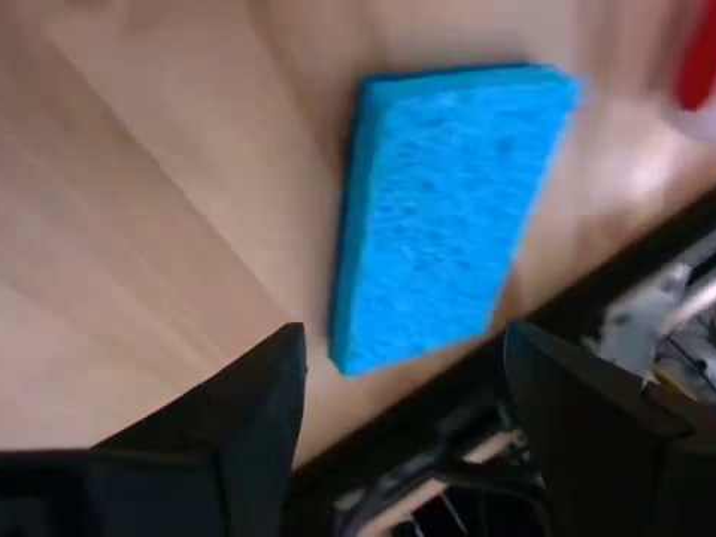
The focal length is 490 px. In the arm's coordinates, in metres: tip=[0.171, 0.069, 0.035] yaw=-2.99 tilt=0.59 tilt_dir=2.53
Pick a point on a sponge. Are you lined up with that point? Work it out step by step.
Sponge: pixel (442, 211)
Going straight down, the gripper lands at: (343, 237)
Error right in the picture ≈ 0.029 m
Error up in the picture ≈ 0.004 m
Picture right, in the arm's axes = (cos(yaw), sin(yaw)) = (cos(-2.99), sin(-2.99)) = (-0.989, -0.151)
Picture up, in the arm's axes = (-sin(yaw), cos(yaw)) = (0.151, -0.989)
Move = error right * picture right + error up * picture up = 0.029 * (-0.989, -0.151) + 0.004 * (0.151, -0.989) = (-0.028, -0.008) m
Goal = tip + move = (0.171, 0.069) + (-0.028, -0.008) = (0.143, 0.061) m
Length of the move = sqrt((-0.028)^2 + (-0.008)^2) = 0.029 m
Lined up (within 0.02 m)? 0.029 >= 0.02, so no
